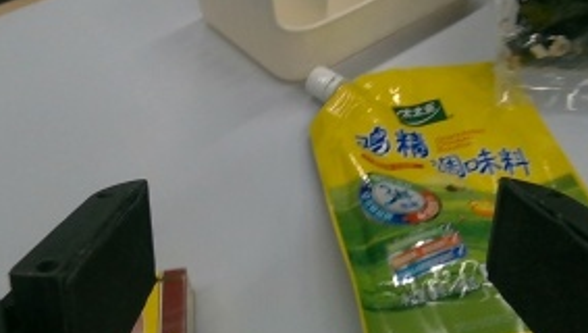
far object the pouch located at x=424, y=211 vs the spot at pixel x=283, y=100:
the spot at pixel x=283, y=100
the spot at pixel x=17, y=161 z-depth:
275 millimetres
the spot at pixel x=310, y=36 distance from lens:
287 millimetres
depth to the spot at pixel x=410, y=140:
279 millimetres
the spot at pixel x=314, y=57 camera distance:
305 millimetres
